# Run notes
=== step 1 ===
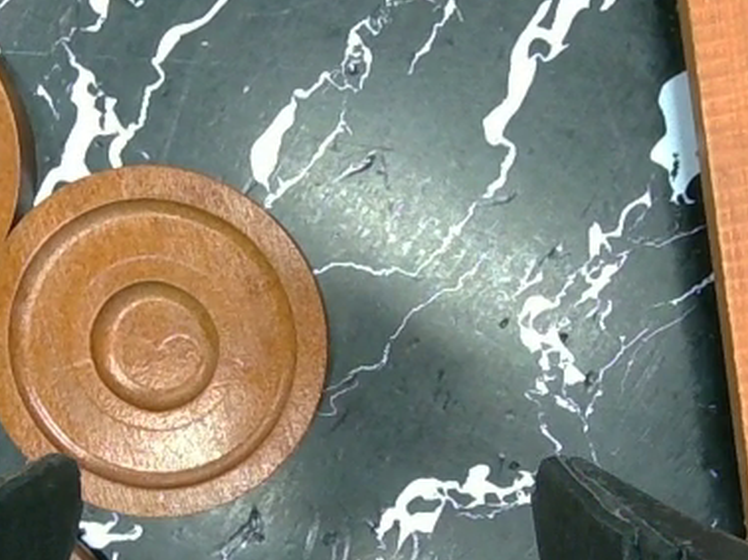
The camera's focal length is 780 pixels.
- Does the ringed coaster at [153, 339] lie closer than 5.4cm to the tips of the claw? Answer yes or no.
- no
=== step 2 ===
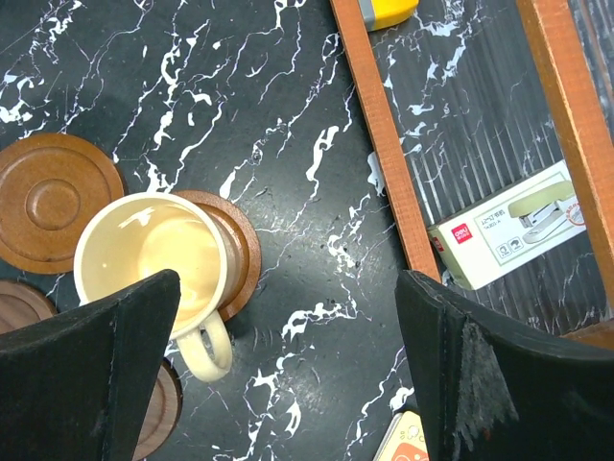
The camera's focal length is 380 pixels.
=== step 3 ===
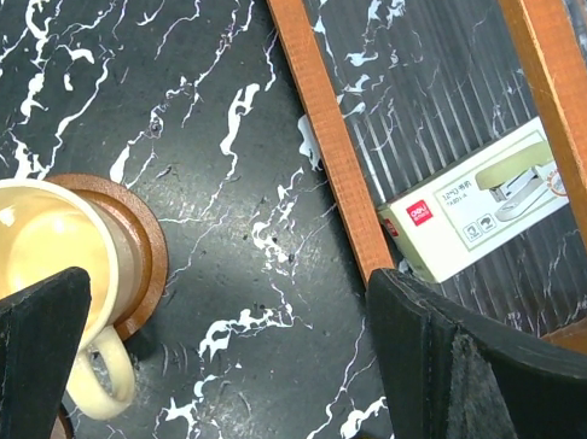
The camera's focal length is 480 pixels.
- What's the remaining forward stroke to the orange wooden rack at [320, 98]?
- 16.7cm
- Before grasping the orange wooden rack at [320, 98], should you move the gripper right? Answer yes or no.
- yes
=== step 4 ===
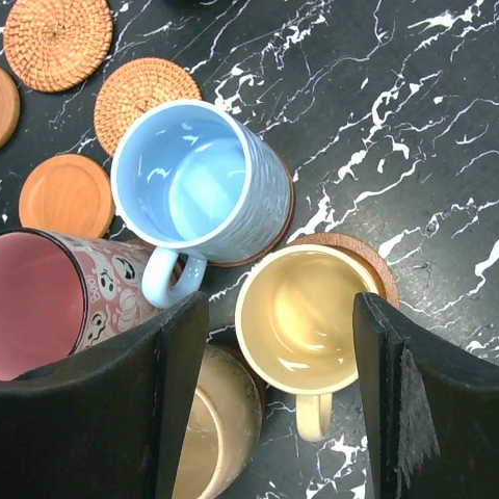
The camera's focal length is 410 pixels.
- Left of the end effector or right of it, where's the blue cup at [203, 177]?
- left
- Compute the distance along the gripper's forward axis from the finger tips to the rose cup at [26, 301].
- 6.1cm
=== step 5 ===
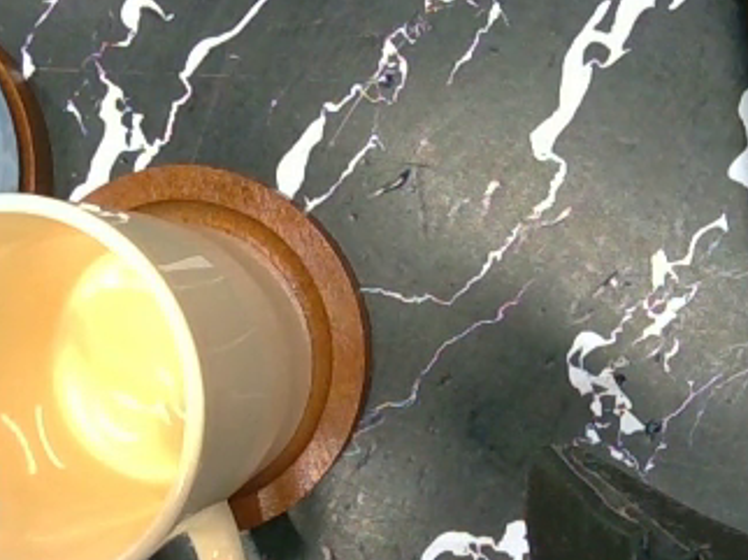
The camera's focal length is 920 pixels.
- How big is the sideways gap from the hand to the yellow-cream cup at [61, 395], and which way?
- 5.1cm left
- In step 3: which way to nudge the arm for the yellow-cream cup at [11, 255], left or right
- left
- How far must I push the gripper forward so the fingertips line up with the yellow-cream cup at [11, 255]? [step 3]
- 7.4cm
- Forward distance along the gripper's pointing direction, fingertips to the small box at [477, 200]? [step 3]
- 10.6cm
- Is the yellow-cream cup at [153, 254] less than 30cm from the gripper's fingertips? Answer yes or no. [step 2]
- yes
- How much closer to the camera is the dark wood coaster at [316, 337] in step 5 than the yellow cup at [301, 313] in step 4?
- 5.0cm
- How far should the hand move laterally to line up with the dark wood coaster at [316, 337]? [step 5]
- 1.3cm right
